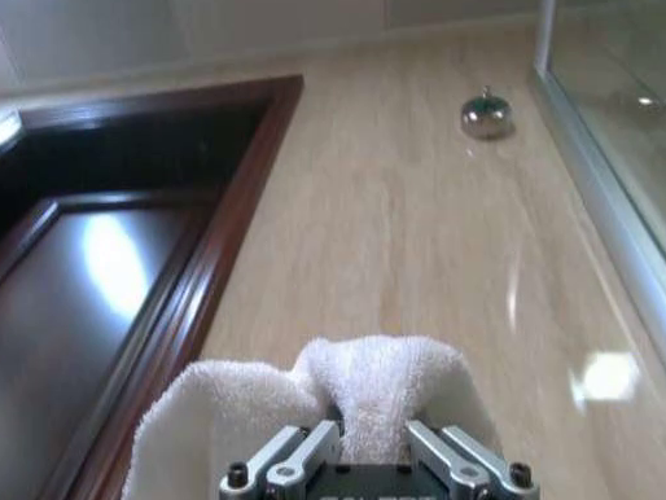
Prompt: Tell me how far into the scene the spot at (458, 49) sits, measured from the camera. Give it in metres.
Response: 1.079

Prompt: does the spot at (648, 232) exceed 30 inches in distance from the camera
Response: No

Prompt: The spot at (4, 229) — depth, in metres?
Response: 1.059

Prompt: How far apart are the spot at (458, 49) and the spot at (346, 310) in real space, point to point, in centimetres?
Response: 77.3

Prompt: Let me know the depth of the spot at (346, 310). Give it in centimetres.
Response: 51.4

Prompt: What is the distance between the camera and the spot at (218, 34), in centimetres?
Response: 128.4

